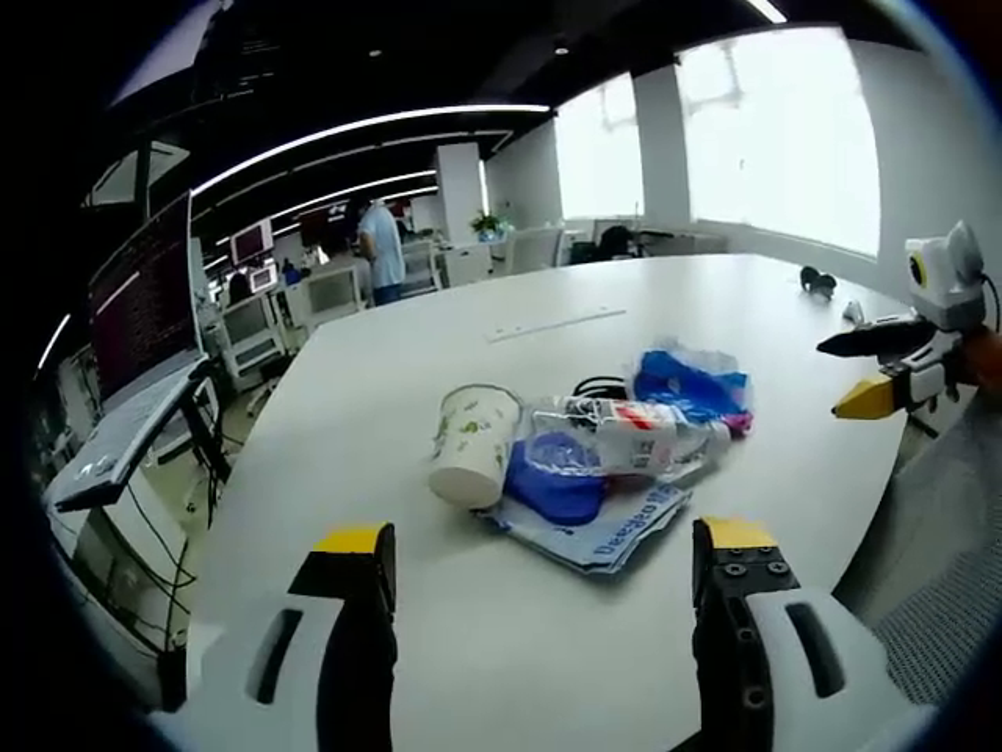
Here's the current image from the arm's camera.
* **the white paper cup_width:** 54mm
* **max dimension of the white paper cup:** 97mm
* **range to the blue packet:** 323mm
* **the white paper cup-the large white worktop closer to camera:** the white paper cup
* **the flat blue-and-white printed bag z distance from camera:** 215mm
